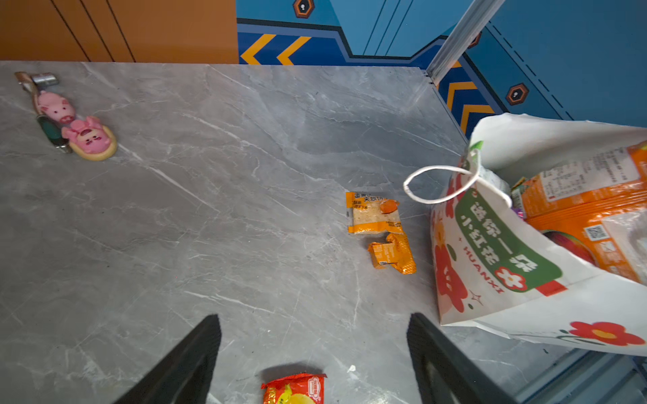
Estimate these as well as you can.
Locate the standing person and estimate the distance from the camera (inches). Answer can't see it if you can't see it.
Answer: can't see it
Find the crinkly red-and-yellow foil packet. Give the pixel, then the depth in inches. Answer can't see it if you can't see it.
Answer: (x=293, y=389), 11.0 inches
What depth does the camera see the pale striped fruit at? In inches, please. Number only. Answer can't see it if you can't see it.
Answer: can't see it
